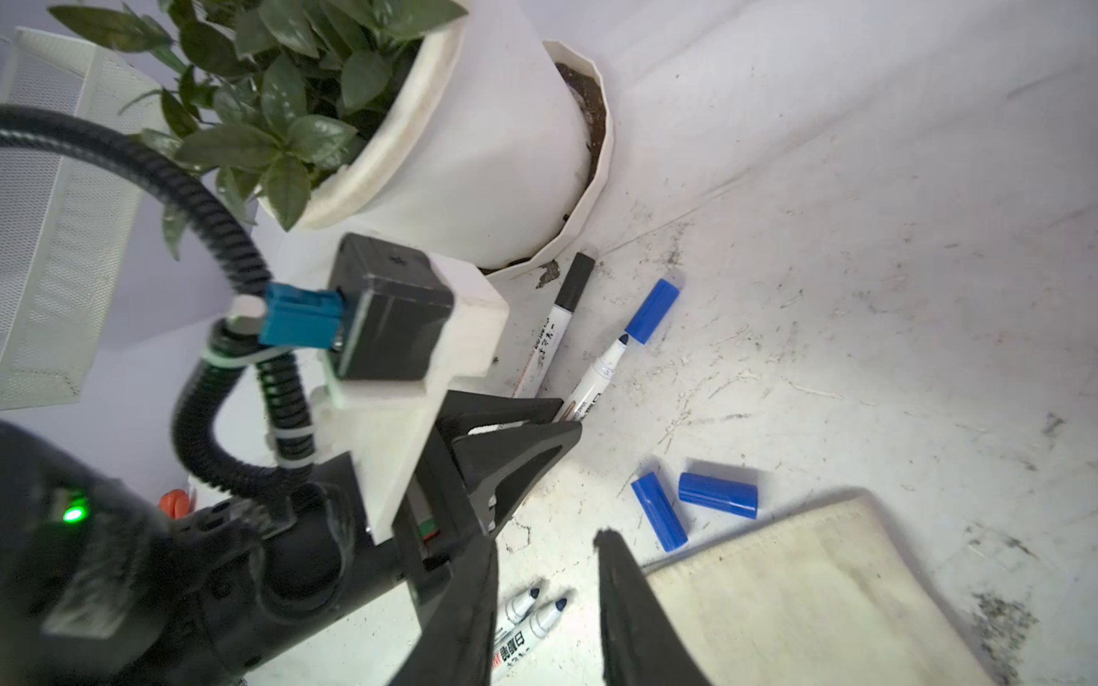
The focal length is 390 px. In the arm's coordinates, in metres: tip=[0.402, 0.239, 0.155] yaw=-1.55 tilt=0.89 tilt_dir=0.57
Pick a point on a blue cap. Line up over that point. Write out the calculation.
Blue cap: pixel (729, 496)
Spot straight below the gripper: (675, 491)
Gap right in the picture ≈ 0.028 m
Gap up in the picture ≈ 0.000 m
Picture right, in the arm's axes = (cos(yaw), sin(yaw)) = (cos(-1.55), sin(-1.55)) = (0.021, -1.000)
Picture up, in the arm's axes = (-sin(yaw), cos(yaw)) = (1.000, 0.021)
Move = gap right × picture right + gap up × picture up = 0.028 × (0.021, -1.000) + 0.000 × (1.000, 0.021) = (0.001, -0.028) m
Target = tip + move = (0.402, 0.239) + (0.001, -0.028) = (0.403, 0.211) m
Distance to move = √(0.001² + (-0.028)²) = 0.028 m
Lined up to begin with (within 0.02 m)? 0.028 ≥ 0.02, so no
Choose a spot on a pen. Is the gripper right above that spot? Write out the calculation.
Pen: pixel (581, 267)
Spot straight below the gripper: (675, 491)
Gap right in the picture ≈ -0.041 m
Gap up in the picture ≈ 0.123 m
Picture right, in the arm's axes = (cos(yaw), sin(yaw)) = (cos(-1.55), sin(-1.55)) = (0.021, -1.000)
Picture up, in the arm's axes = (-sin(yaw), cos(yaw)) = (1.000, 0.021)
Move = gap right × picture right + gap up × picture up = -0.041 × (0.021, -1.000) + 0.123 × (1.000, 0.021) = (0.122, 0.044) m
Target = tip + move = (0.402, 0.239) + (0.122, 0.044) = (0.524, 0.283) m
Distance to move = √(0.122² + 0.044²) = 0.130 m
Lined up (within 0.02 m)? 0.130 ≥ 0.02, so no
